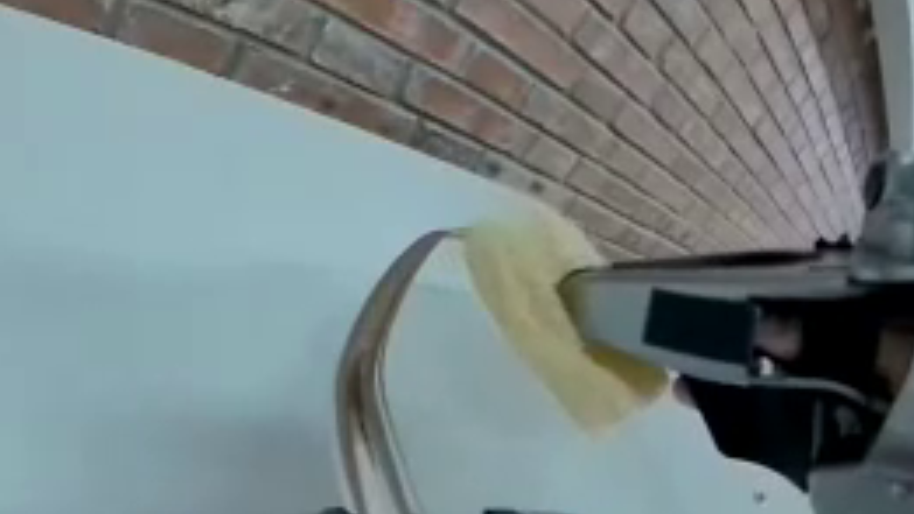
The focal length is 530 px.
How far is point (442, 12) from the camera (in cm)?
56.8
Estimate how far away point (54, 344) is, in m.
0.152
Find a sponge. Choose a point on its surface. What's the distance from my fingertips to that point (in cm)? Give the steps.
Where the fingertips would meet: at (452, 497), depth ≈ 11.0 cm
Sponge: at (523, 257), depth ≈ 20.8 cm
Ahead = object depth - fingertip depth = 20.8 - 11.0 = 9.8 cm
Right of the fingertips ≈ 3.5 cm
Down from the fingertips ≈ -5.3 cm
Distance = sqrt(ahead^2 + right^2 + down^2) = sqrt(9.8^2 + 3.5^2 + (-5.3)^2) = 11.7 cm
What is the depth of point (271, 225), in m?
0.285
